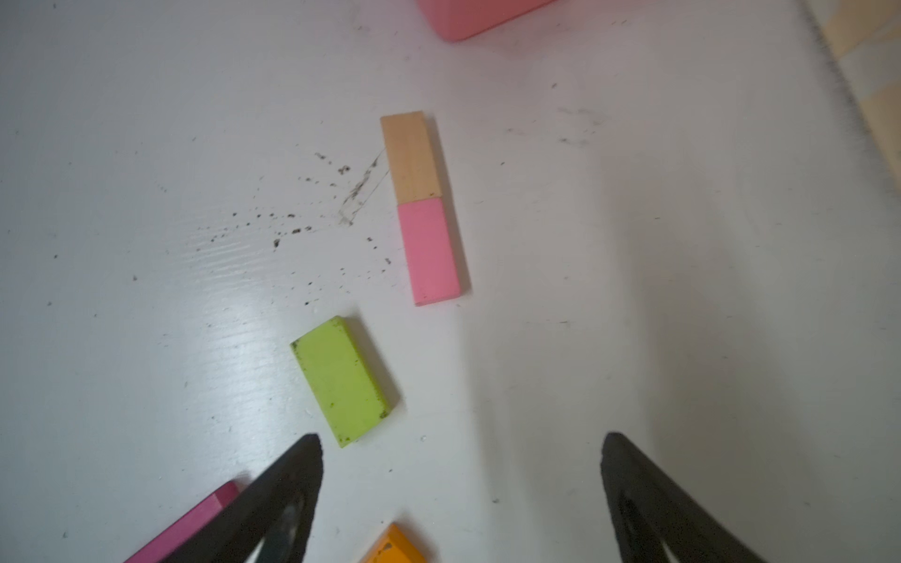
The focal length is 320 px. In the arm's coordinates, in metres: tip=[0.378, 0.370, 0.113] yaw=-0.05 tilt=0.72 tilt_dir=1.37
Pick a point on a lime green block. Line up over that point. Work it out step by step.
Lime green block: at (340, 380)
Spot straight below the gripper: (434, 409)
Error right in the picture ≈ -0.054 m
Error up in the picture ≈ 0.015 m
Picture right, in the arm's axes = (cos(yaw), sin(yaw)) = (cos(-0.05), sin(-0.05)) = (0.999, -0.050)
Picture up, in the arm's axes = (-sin(yaw), cos(yaw)) = (0.050, 0.999)
Move = error right · picture right + error up · picture up = -0.054 · (0.999, -0.050) + 0.015 · (0.050, 0.999) = (-0.053, 0.018) m
New position = tip + move = (0.378, 0.370) + (-0.053, 0.018) = (0.325, 0.388) m
Length of the move = √((-0.053)² + 0.018²) = 0.056 m
Lined up already (within 0.02 m)? 0.056 ≥ 0.02, so no
